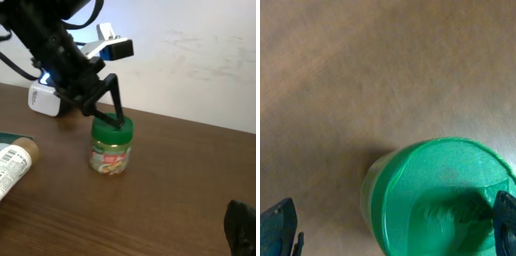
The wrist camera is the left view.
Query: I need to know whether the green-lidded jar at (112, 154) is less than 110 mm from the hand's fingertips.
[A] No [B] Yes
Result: A
